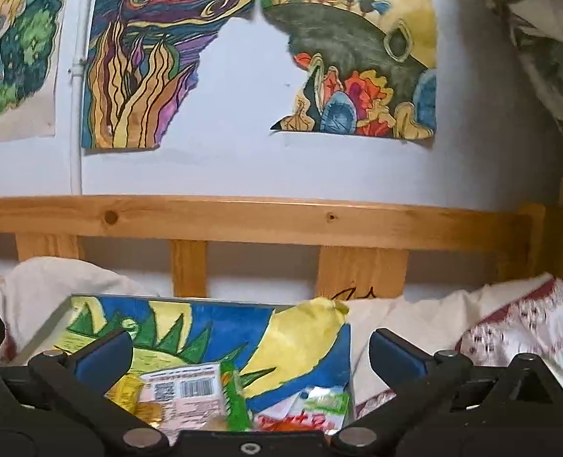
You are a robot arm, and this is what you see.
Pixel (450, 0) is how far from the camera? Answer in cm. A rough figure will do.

45 centimeters.

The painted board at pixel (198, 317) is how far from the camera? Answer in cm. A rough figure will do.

42 centimeters.

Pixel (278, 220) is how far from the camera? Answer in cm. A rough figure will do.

45 centimeters.

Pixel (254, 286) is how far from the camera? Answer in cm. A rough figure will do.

49 centimeters.

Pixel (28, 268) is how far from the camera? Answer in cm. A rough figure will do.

43 centimeters.

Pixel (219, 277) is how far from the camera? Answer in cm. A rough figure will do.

48 centimeters.

